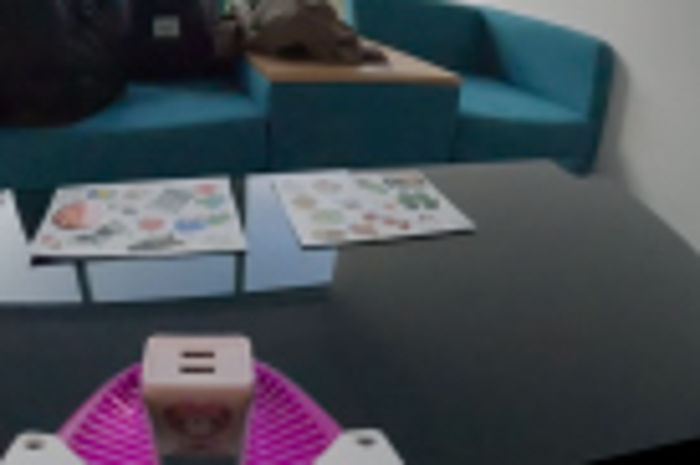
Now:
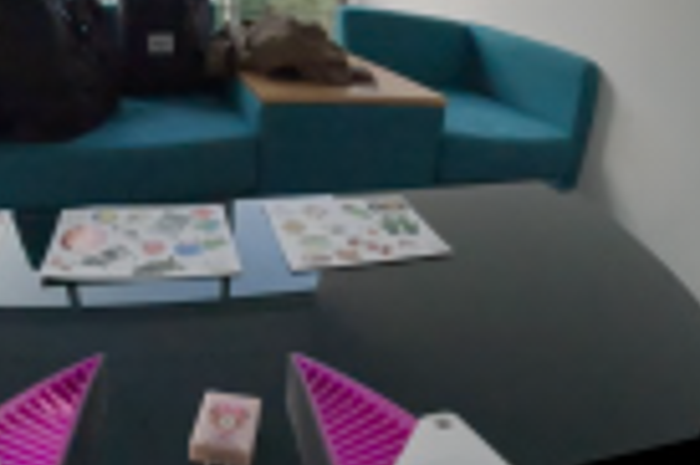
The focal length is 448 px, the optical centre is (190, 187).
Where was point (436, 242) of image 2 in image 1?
[457, 217]
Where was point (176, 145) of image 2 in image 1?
[181, 126]
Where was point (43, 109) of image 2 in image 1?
[44, 92]
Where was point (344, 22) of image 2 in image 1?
[355, 7]
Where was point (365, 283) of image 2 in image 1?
[383, 259]
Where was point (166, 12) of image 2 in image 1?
out of view
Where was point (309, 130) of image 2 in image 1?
[320, 109]
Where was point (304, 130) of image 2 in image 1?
[314, 109]
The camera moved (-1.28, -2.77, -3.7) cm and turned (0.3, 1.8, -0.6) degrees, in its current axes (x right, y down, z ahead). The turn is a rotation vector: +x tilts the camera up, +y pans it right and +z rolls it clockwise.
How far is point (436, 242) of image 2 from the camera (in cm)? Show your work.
Match in image 1: (457, 217)
Lens distortion: too large to triangulate
Depth by eye ≈ 48.4 cm
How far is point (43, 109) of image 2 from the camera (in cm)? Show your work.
Match in image 1: (44, 92)
Lens distortion: too large to triangulate
Depth by eye ≈ 86.4 cm
